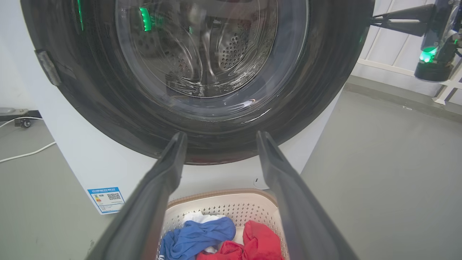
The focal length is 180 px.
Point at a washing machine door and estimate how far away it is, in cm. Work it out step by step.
Pixel: (108, 108)
Edges: (51, 82), (345, 82)
Apparent size = 345 − 51 = 294 px
Real size ≈ 47.7 cm
Distance = focal length × real size ÷ apparent size = 180 × 47.7 ÷ 294 = 29.2 cm
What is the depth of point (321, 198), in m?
0.608
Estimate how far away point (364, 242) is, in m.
0.498
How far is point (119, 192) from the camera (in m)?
0.432
